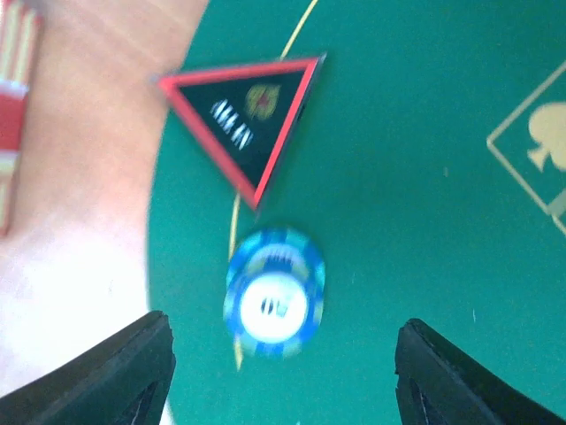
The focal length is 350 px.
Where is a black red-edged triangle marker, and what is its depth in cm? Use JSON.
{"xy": [240, 110], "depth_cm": 13.2}
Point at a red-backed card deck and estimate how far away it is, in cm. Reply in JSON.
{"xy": [20, 19], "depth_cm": 12.6}
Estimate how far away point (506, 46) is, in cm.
14.4
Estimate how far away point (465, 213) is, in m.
0.15
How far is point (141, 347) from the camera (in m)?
0.08
